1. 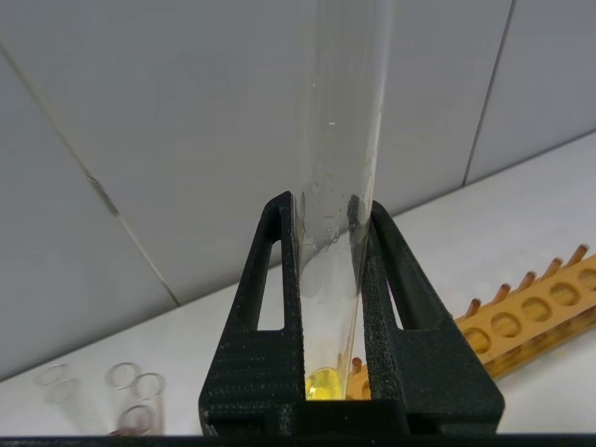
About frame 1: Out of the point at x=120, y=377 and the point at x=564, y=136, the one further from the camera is the point at x=564, y=136.
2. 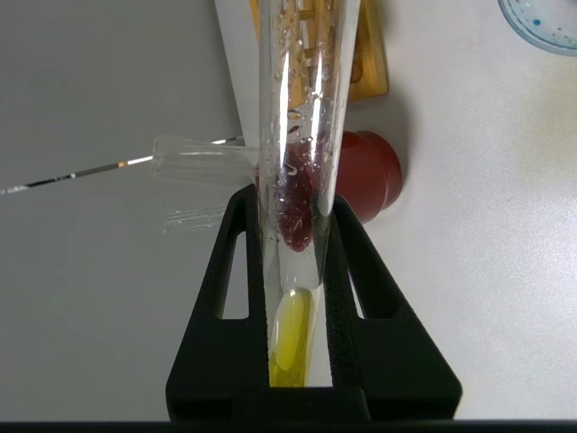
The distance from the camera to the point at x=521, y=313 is 278 mm.
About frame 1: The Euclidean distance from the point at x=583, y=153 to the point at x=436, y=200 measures 223 mm.
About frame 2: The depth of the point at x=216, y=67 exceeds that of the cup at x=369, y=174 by 163 mm.
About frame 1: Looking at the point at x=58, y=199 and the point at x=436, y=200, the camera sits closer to the point at x=58, y=199.
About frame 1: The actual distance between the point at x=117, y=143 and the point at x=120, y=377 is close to 258 mm.
